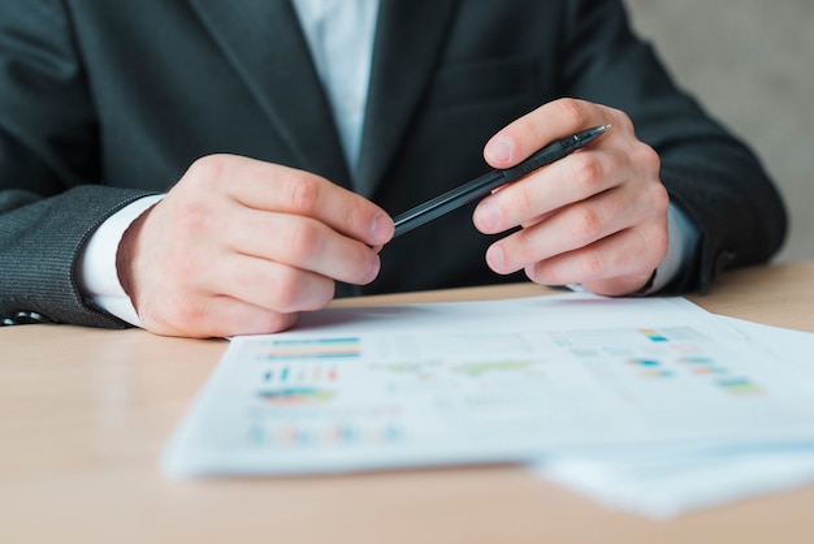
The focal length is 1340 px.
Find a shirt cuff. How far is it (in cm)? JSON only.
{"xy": [104, 263], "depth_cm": 66.5}
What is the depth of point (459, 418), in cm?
49.8
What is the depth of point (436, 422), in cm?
49.5
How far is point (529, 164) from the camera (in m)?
0.657
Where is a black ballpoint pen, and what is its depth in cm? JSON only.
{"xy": [492, 180], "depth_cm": 65.3}
